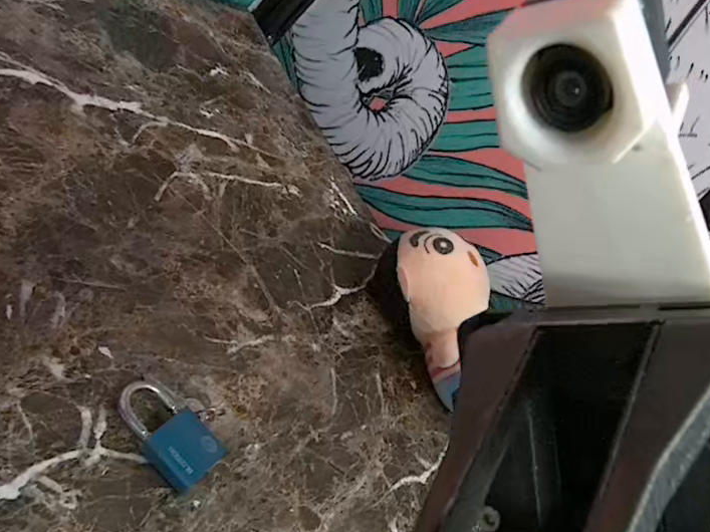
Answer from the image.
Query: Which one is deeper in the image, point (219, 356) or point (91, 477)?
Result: Point (219, 356)
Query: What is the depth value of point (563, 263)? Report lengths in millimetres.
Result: About 183 mm
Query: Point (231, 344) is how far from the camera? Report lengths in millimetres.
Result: About 502 mm
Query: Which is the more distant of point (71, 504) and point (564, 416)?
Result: Point (71, 504)
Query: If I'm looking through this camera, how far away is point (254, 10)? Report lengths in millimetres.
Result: About 861 mm
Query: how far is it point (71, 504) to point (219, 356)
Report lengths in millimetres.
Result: About 139 mm
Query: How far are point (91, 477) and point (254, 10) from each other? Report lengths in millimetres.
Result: About 607 mm
